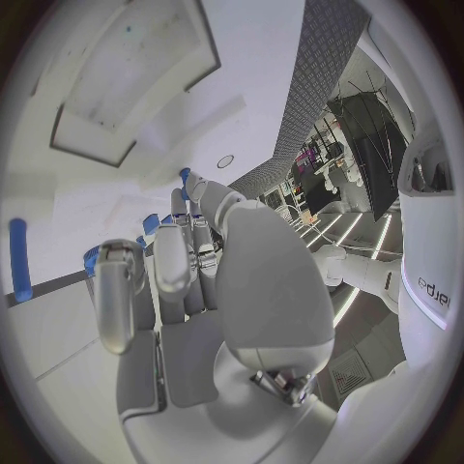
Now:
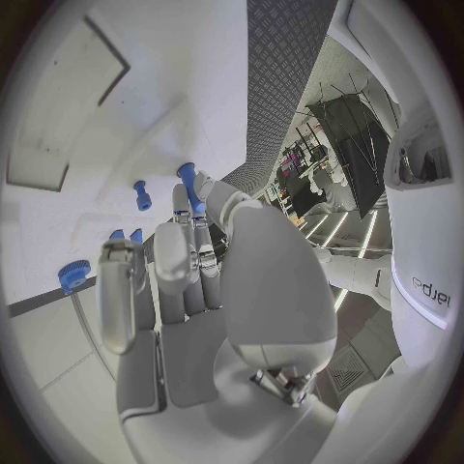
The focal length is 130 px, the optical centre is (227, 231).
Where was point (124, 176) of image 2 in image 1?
[173, 162]
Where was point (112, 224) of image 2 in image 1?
[149, 208]
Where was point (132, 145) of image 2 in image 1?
[190, 133]
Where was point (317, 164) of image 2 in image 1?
[333, 162]
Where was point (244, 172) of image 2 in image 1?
[268, 166]
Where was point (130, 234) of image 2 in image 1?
[162, 219]
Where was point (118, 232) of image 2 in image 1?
[153, 216]
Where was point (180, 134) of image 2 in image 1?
[229, 129]
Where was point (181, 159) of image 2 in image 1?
[224, 151]
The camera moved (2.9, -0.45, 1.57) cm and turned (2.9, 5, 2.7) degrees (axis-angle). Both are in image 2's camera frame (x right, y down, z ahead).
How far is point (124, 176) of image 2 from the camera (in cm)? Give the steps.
Match in image 1: (173, 162)
Lens distortion: too large to triangulate
Estimated depth ≈ 8.7 cm
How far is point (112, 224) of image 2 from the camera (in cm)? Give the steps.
Match in image 1: (149, 208)
Lens distortion: too large to triangulate
Estimated depth ≈ 12.5 cm
